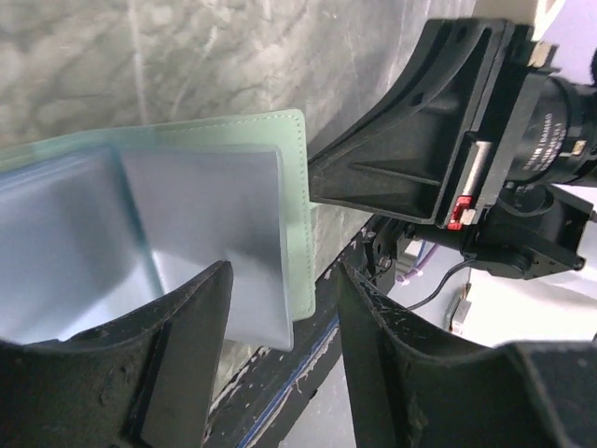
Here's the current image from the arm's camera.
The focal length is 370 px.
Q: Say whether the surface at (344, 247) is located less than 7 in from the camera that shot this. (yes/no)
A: No
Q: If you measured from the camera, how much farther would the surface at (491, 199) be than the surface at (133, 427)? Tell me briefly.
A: 5 in farther.
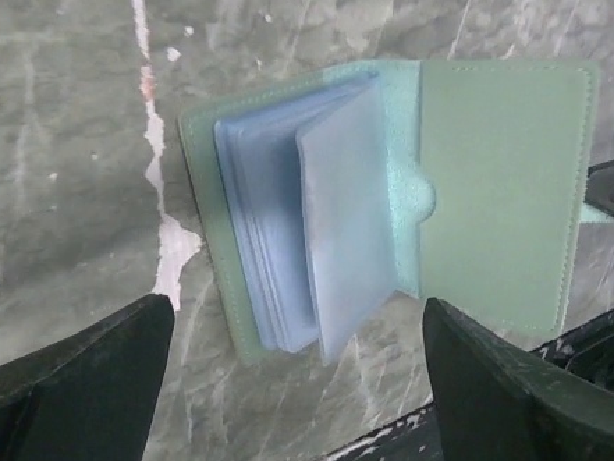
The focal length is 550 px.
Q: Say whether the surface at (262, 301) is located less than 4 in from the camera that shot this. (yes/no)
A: No
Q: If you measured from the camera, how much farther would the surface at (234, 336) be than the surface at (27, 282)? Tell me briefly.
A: 2 in farther.
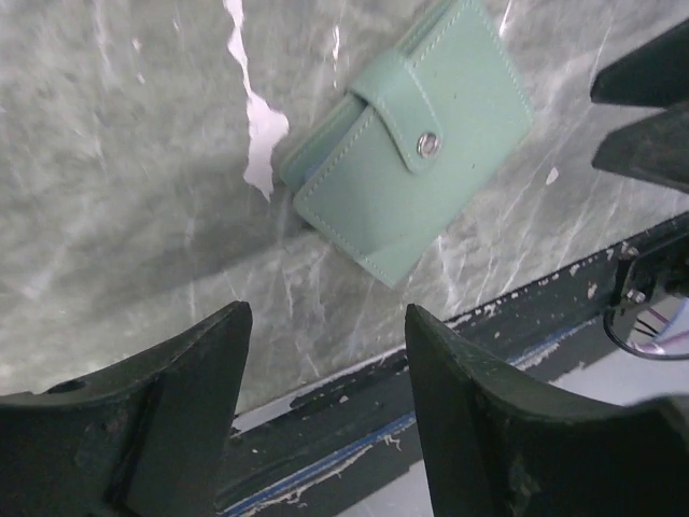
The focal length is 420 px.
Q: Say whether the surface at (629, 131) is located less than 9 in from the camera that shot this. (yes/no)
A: Yes
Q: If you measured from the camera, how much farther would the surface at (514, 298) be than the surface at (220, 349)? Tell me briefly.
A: 6 in farther.
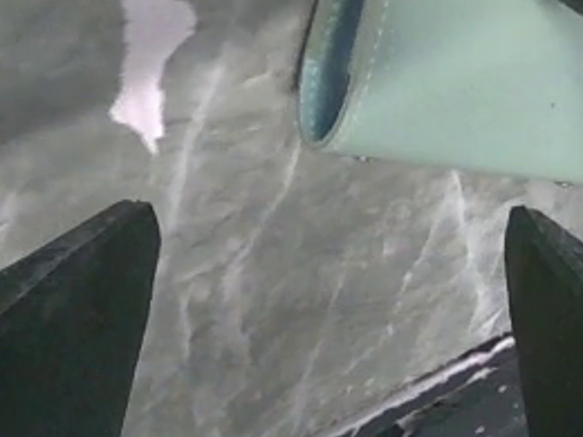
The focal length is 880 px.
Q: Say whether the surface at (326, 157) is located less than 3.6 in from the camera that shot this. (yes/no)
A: No
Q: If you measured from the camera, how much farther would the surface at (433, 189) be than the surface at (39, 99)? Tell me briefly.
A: 3 in farther.
